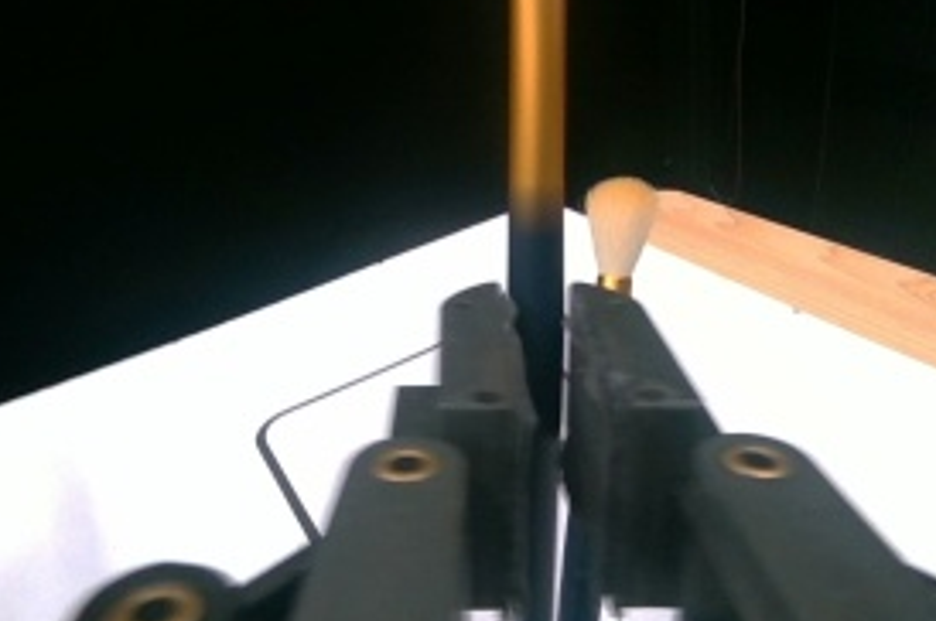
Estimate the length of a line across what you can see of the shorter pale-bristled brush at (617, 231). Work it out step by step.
Actual size ≈ 1.1 cm
Edge pixels: (592, 223), (647, 241)
Size in the image = √((647 − 592)² + (241 − 223)²) = 58 px
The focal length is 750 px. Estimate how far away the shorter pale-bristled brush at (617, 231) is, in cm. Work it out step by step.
Distance from the camera = focal length × actual size ÷ size in the image = 750 × 1.1 ÷ 58 = 14.2 cm
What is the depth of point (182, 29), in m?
0.917
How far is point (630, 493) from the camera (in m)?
0.075
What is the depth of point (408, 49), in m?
1.081
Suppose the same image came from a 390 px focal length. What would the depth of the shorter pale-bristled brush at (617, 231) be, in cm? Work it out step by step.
Distance from the camera = focal length × actual size ÷ size in the image = 390 × 1.1 ÷ 58 = 7.4 cm
